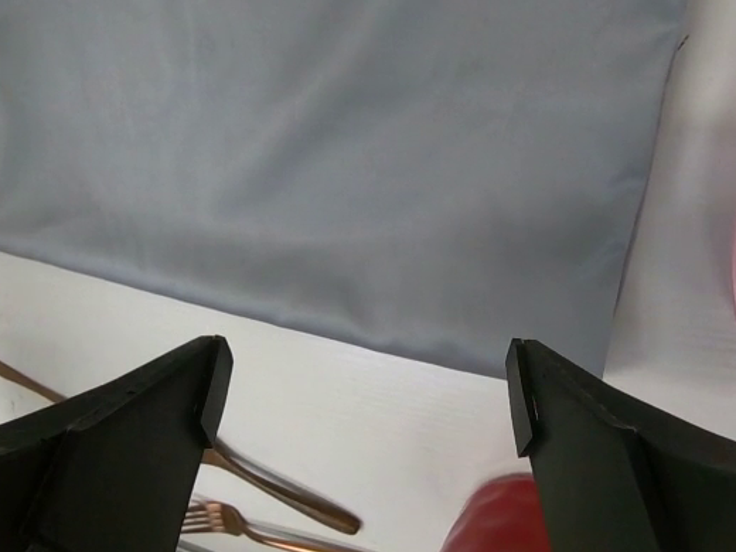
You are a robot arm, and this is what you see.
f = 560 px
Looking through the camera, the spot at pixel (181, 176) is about 12.1 inches away.
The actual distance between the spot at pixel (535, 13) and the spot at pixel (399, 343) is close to 6.3 inches.
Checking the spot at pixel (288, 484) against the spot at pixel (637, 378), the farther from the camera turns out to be the spot at pixel (288, 484).
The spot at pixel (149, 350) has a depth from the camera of 14.8 inches.
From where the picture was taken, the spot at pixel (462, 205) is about 9.7 inches away.
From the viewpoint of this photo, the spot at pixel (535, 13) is 8.2 inches away.
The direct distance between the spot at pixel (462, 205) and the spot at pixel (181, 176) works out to 6.2 inches.
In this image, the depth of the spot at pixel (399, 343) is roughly 11.2 inches.
